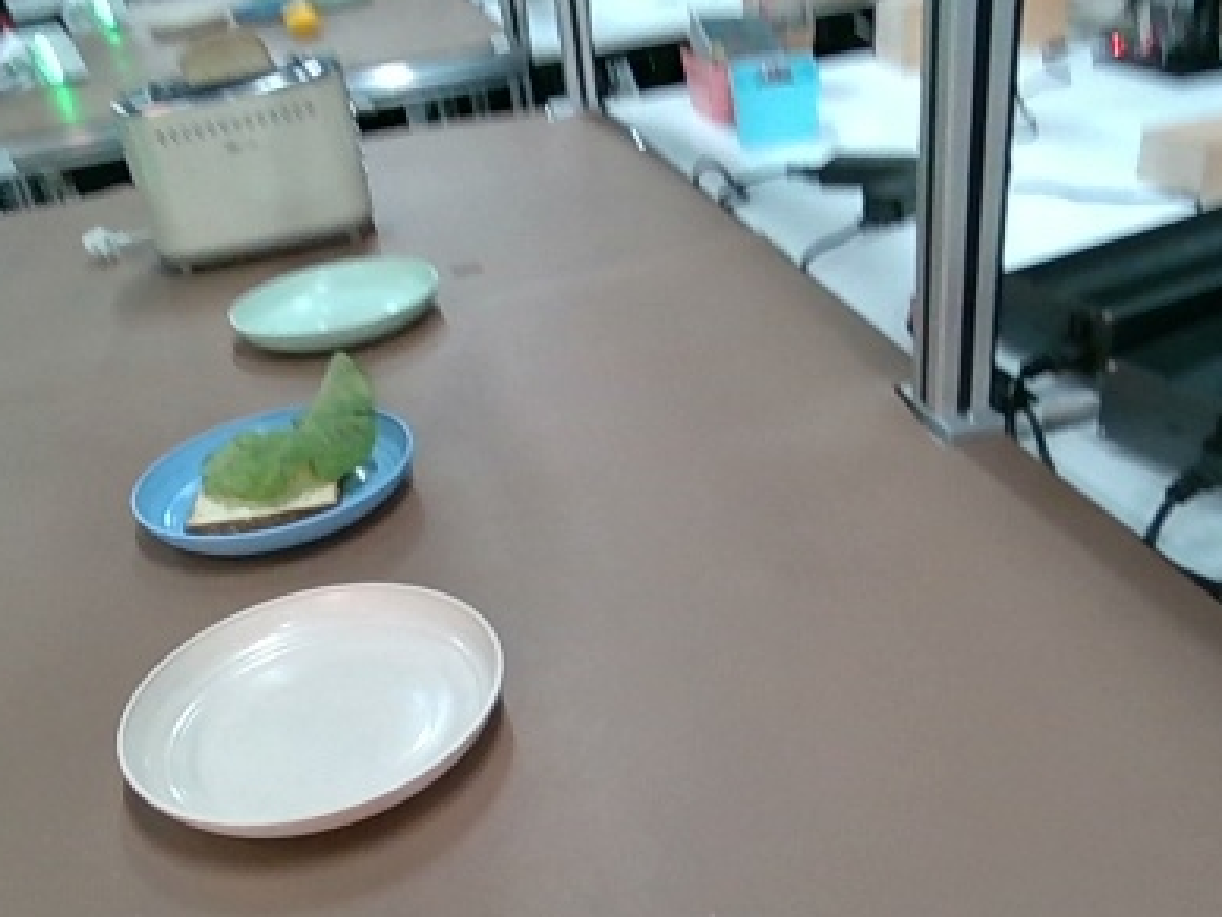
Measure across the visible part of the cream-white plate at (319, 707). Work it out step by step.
Physical span: about 19.4 cm
Opposite edges: (122, 758), (501, 663)
Span in pixels = sqrt((501 - 122)^2 + (758 - 663)^2) = 391 px
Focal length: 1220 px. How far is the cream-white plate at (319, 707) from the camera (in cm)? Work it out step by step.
Depth = focal length * physical span / span in pixels = 1220 * 19.4 / 391 = 60.5 cm
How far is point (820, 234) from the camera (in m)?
1.178
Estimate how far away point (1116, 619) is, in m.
0.618
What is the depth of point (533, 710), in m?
0.619
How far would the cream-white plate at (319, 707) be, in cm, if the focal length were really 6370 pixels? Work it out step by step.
Depth = focal length * physical span / span in pixels = 6370 * 19.4 / 391 = 316.1 cm
